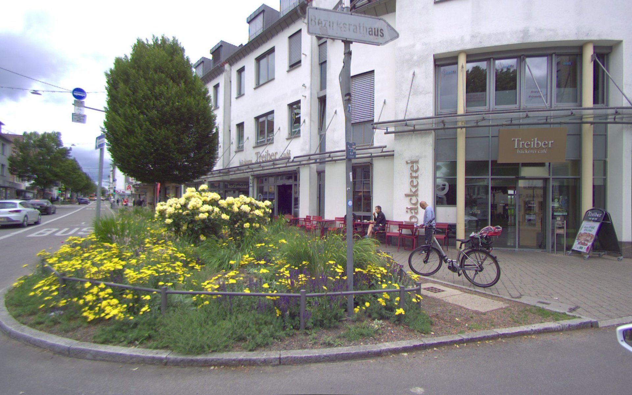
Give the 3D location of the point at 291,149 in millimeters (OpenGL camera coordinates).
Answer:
(-1277, 2313, -15406)

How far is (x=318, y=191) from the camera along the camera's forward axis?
15.0 metres

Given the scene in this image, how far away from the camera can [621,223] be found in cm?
977

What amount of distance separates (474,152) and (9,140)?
2448 inches

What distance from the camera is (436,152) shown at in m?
11.2

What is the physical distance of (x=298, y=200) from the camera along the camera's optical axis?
14.9 m

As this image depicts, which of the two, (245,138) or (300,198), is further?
(245,138)

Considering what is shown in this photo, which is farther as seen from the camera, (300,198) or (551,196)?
(300,198)

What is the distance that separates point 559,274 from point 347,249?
18.4 ft

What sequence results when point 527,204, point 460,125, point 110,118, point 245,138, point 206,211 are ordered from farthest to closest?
1. point 245,138
2. point 110,118
3. point 527,204
4. point 460,125
5. point 206,211

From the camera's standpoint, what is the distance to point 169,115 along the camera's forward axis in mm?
13565

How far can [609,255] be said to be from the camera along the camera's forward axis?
9.41 m

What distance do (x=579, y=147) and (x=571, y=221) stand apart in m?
2.23

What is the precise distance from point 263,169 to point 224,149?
5.79 metres

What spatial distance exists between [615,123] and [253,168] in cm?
1488

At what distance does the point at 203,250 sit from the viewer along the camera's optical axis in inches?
224

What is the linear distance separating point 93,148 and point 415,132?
915cm

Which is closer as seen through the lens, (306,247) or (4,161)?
(306,247)

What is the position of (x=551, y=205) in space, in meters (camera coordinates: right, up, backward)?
(7.54, -0.18, -10.49)

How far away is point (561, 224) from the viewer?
9973 millimetres

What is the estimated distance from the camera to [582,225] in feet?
31.3

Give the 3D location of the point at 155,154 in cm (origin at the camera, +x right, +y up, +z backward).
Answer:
(-686, 182, -1367)

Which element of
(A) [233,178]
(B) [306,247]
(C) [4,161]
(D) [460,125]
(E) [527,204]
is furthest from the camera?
(C) [4,161]
